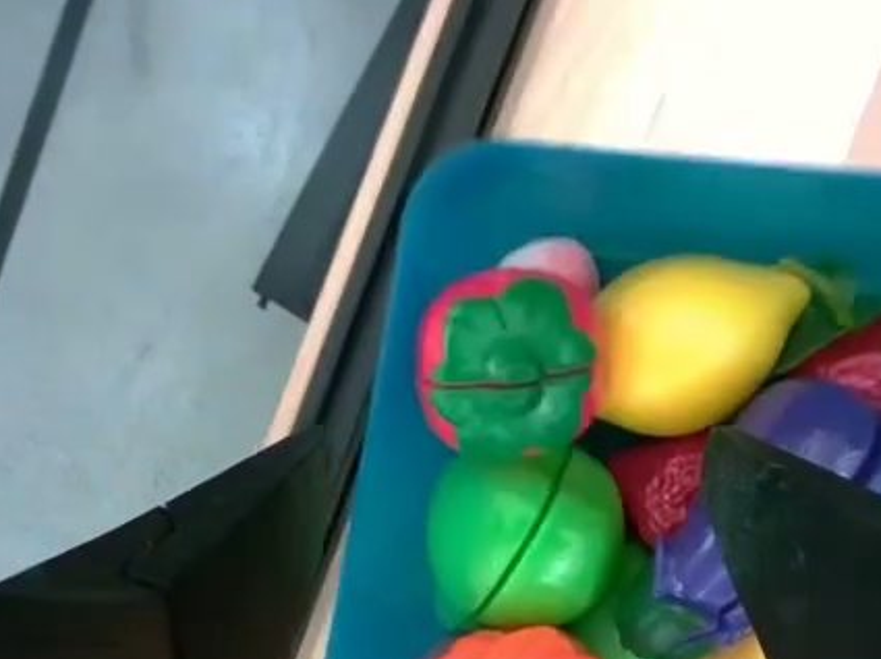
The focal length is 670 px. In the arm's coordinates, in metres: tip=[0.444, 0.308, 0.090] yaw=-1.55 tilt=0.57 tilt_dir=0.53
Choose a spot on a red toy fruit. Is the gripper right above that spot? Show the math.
Red toy fruit: at (508, 330)
Where the gripper would land: (562, 452)
Gap right in the image ≈ -0.007 m
Gap up in the image ≈ 0.025 m
Image right, in the arm's axes = (cos(yaw), sin(yaw)) = (cos(-1.55), sin(-1.55)) = (0.021, -1.000)
Image up, in the arm's axes = (-sin(yaw), cos(yaw)) = (1.000, 0.021)
Move = gap right × image right + gap up × image up = -0.007 × (0.021, -1.000) + 0.025 × (1.000, 0.021) = (0.025, 0.008) m
New position = tip + move = (0.444, 0.308) + (0.025, 0.008) = (0.469, 0.316) m
Distance to move = √(0.025² + 0.008²) = 0.026 m
Lined up (within 0.02 m)? 0.026 ≥ 0.02, so no
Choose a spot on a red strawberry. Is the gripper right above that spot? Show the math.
Red strawberry: at (877, 361)
Where the gripper would land: (562, 452)
Gap right in the image ≈ 0.065 m
Gap up in the image ≈ 0.019 m
Image right, in the arm's axes = (cos(yaw), sin(yaw)) = (cos(-1.55), sin(-1.55)) = (0.021, -1.000)
Image up, in the arm's axes = (-sin(yaw), cos(yaw)) = (1.000, 0.021)
Move = gap right × image right + gap up × image up = 0.065 × (0.021, -1.000) + 0.019 × (1.000, 0.021) = (0.020, -0.065) m
New position = tip + move = (0.444, 0.308) + (0.020, -0.065) = (0.464, 0.243) m
Distance to move = √(0.020² + (-0.065)²) = 0.068 m
Lined up (within 0.02 m)? 0.068 ≥ 0.02, so no
